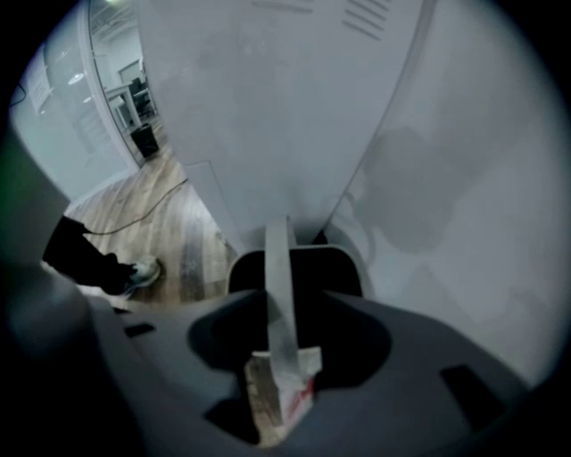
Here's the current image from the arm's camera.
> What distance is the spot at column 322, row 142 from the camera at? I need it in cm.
about 15.1 cm
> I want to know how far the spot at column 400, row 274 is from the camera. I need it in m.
about 0.169 m
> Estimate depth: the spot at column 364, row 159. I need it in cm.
about 18.6 cm
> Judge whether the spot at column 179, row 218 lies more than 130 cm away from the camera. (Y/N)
N
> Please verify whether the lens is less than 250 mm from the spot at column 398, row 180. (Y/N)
Y
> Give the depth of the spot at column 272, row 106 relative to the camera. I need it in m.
about 0.105 m
